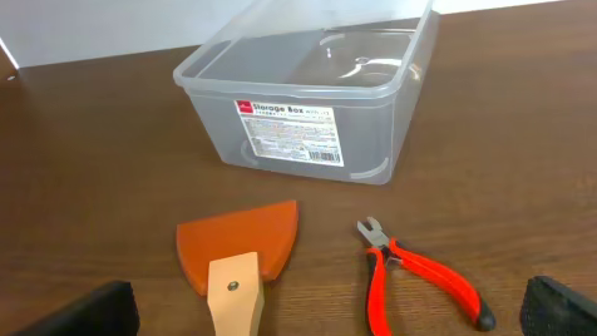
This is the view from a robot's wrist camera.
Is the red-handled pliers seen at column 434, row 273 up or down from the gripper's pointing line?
For pointing at the red-handled pliers seen at column 434, row 273, the required vertical shift in the tool frame is down.
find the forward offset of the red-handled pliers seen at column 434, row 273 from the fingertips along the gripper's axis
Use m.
The red-handled pliers seen at column 434, row 273: 0.130 meters.
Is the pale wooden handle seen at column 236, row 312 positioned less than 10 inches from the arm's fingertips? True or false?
True
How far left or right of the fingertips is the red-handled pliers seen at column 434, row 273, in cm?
Probably 6.6 centimeters to the right.
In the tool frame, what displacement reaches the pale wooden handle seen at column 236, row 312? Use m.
Go 0.059 meters to the left, 0.126 meters down and 0.112 meters forward.
